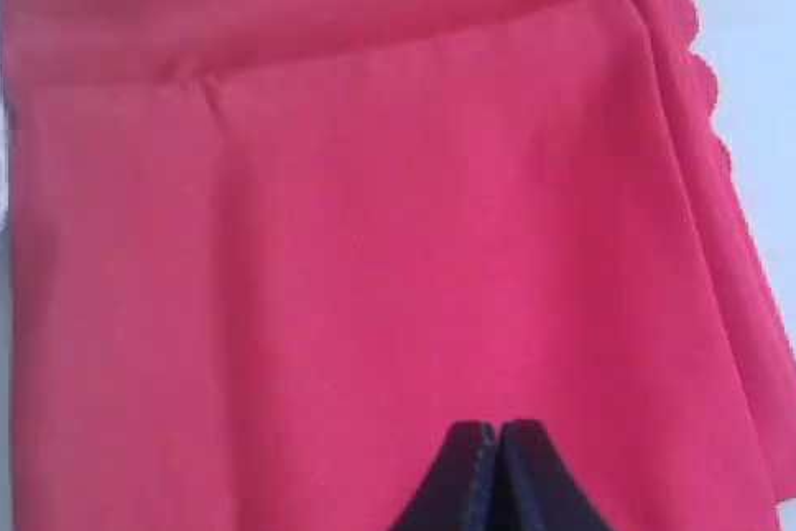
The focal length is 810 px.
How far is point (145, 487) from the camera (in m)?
0.33
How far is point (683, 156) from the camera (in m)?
0.33
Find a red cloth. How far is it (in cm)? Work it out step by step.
Position in the image: (382, 222)
Edges: (13, 290), (761, 267)
Span in the image = sqrt((761 - 13)**2 + (290 - 267)**2) = 748 px
Actual span ~ 30.4 cm
Distance = focal length * actual span / span in the image = 810 * 30.4 / 748 = 32.9 cm
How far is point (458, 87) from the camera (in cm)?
35.8
